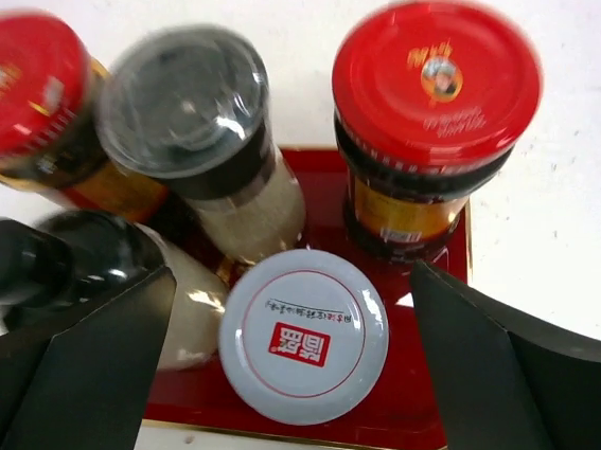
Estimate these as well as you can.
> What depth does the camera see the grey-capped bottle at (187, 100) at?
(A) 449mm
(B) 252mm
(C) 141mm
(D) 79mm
(C) 141mm
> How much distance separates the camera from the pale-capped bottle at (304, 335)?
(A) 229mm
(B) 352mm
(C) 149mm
(C) 149mm
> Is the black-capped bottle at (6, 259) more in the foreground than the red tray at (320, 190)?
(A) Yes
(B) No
(A) Yes
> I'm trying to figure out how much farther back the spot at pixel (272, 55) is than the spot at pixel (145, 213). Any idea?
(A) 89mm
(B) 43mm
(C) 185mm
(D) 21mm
(A) 89mm
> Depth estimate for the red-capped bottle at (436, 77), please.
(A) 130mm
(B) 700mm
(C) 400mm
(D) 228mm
(A) 130mm
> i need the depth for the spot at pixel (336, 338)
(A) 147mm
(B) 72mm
(A) 147mm
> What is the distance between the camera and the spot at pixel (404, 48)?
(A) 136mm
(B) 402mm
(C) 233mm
(A) 136mm
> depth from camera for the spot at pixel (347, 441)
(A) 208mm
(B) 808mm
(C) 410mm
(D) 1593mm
(A) 208mm
